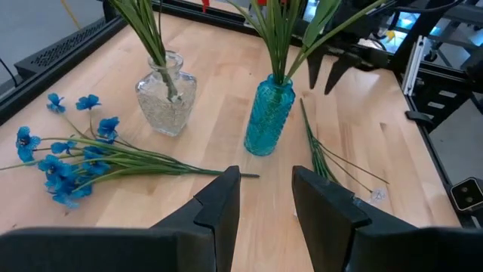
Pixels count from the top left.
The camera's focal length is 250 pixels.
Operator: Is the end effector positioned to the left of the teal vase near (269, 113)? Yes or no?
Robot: Yes.
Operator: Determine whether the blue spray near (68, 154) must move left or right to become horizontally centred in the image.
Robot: Right.
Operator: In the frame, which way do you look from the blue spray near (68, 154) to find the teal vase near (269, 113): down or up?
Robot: Up.
